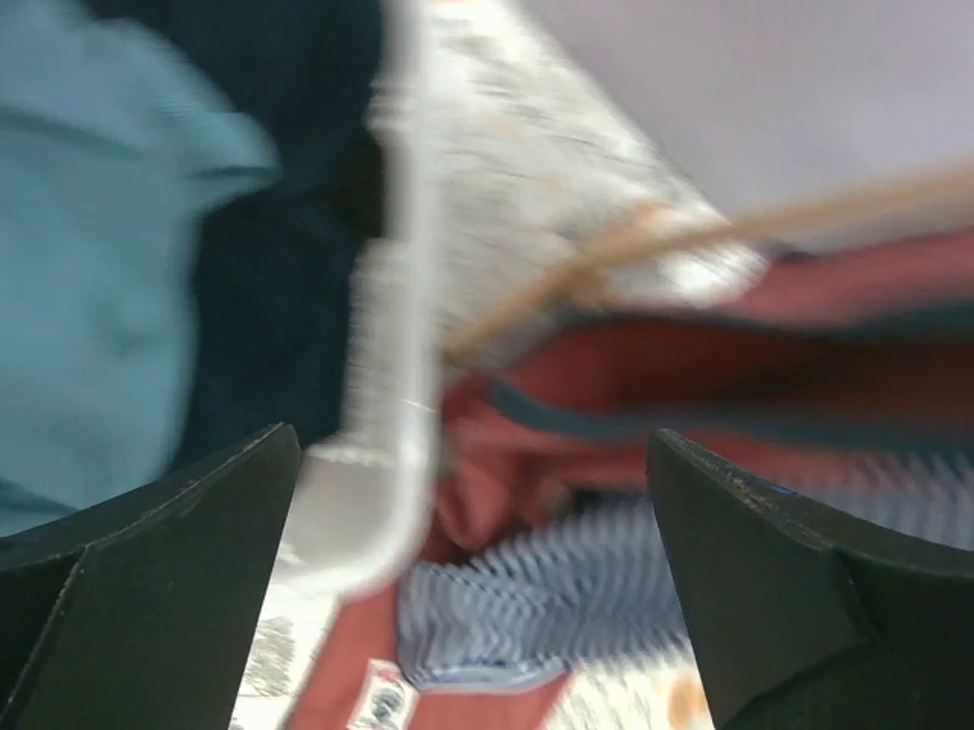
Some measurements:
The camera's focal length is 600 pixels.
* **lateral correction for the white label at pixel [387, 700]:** Left
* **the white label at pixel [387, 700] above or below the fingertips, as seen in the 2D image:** Below
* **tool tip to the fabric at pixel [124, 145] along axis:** 10.5 centimeters
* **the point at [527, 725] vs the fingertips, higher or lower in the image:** Lower
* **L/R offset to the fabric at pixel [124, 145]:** Left: 11.9 centimeters
